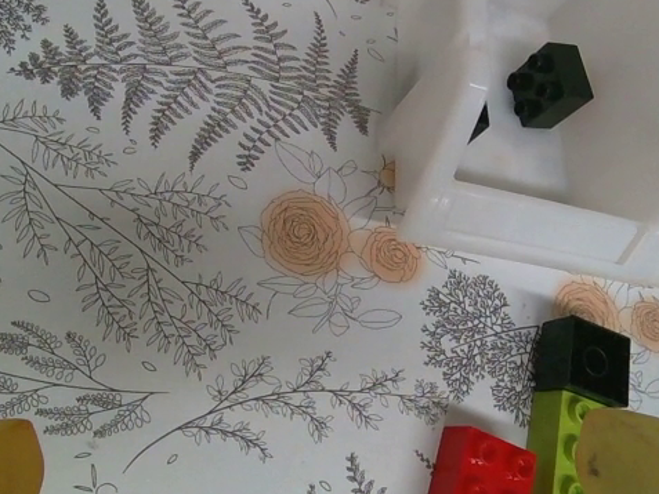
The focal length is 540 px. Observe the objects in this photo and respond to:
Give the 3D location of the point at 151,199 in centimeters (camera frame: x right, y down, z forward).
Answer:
(-7.3, -1.9, 21.5)

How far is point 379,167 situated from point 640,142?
0.387 feet

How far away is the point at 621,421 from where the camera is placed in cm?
8.6

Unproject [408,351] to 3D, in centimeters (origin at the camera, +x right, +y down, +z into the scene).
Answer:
(3.3, 4.5, 23.3)

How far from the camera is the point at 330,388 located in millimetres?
216

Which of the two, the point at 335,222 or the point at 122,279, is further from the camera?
the point at 335,222

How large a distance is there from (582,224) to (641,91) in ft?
0.252

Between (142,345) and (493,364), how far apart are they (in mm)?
152

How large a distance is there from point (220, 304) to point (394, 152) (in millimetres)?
105

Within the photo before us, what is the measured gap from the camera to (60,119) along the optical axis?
0.213 metres

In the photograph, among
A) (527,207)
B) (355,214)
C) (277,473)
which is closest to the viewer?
(277,473)

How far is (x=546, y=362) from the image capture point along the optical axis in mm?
244

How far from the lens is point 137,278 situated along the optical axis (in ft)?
0.669

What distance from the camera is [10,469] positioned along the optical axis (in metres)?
0.083

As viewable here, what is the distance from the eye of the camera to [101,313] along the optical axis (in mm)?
196

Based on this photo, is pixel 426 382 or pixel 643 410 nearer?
pixel 426 382

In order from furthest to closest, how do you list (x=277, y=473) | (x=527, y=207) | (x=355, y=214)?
(x=355, y=214), (x=527, y=207), (x=277, y=473)

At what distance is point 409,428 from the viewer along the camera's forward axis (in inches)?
8.75

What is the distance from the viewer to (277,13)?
0.267m

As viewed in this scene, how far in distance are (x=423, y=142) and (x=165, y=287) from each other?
0.115 m

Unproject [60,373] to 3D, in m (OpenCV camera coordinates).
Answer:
(-0.095, 0.045, 0.184)

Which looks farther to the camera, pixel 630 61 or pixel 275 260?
pixel 630 61

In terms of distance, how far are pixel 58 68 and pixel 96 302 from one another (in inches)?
4.05
